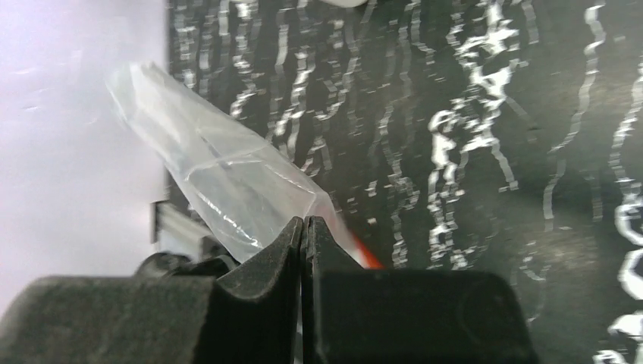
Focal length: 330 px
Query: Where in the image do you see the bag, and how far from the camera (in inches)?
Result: column 227, row 182, 8.1 inches
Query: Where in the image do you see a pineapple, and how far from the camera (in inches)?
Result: No pineapple in view, so I can't say.
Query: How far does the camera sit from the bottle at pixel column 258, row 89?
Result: There isn't a bottle in this view.
